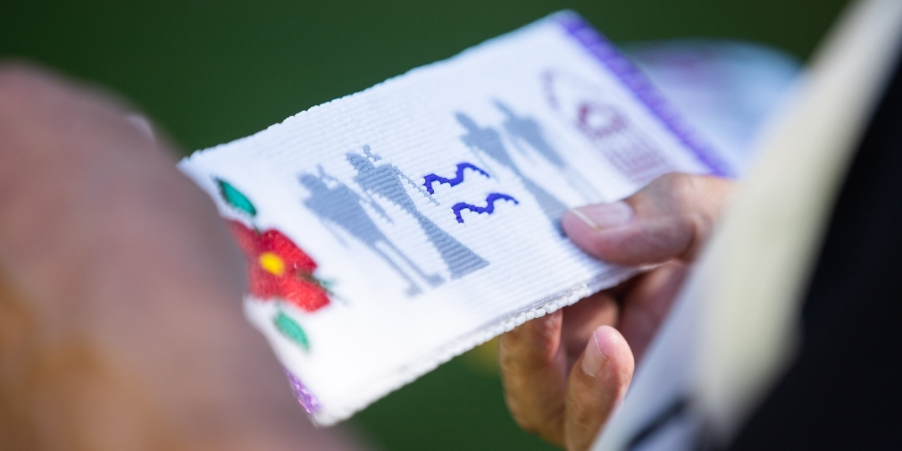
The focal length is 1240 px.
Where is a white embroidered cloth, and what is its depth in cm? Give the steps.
Pixel: (438, 205)
Opposite edges: (248, 309), (654, 93)
Size in pixels = √((654 - 248)² + (309 - 93)²) = 460 px
Physical size ≈ 15.5 cm
Depth = focal length × physical size / size in pixels = 1240 × 15.5 / 460 = 41.8 cm
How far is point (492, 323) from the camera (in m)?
0.412
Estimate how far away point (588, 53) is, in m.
0.514
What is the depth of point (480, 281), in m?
0.417
